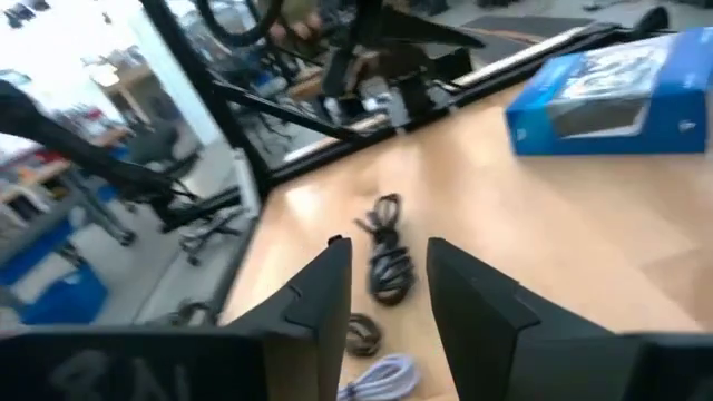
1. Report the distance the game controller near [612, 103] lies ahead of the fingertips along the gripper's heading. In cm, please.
28.7cm forward.
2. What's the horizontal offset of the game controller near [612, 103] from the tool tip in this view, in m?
0.258m to the right to line up with the game controller near [612, 103].
